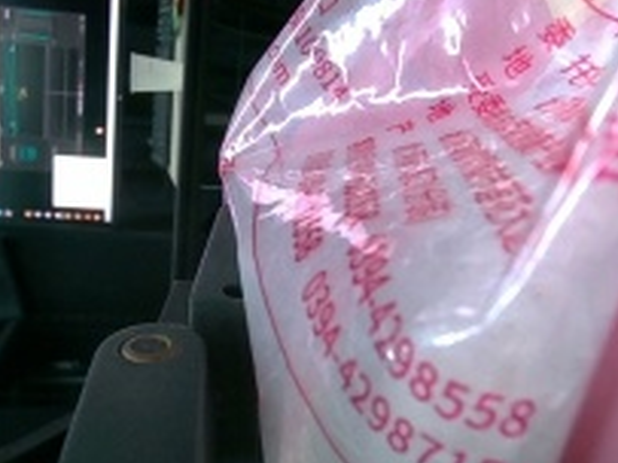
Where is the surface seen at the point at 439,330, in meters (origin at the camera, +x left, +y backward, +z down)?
(-0.012, -0.060, 0.009)

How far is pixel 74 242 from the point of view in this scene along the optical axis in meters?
2.22

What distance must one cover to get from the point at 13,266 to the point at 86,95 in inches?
24.54

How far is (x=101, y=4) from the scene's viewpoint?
205.3 cm

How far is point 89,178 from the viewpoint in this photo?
213.5 cm

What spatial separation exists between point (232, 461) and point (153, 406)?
0.056ft

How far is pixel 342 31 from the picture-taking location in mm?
105

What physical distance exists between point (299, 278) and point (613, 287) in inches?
1.40

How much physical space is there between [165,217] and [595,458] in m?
2.19

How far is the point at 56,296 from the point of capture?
7.383 ft

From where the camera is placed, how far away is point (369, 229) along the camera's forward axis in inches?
2.86

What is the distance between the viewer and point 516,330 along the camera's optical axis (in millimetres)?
56

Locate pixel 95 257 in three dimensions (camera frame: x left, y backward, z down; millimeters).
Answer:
(717, -2238, 88)

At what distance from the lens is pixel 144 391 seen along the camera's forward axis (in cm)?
7.2

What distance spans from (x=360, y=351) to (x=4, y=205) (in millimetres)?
2270

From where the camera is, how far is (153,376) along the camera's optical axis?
7.5cm

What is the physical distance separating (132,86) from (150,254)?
26.23 inches

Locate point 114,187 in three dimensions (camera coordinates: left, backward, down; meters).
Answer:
(0.628, -2.148, -0.142)
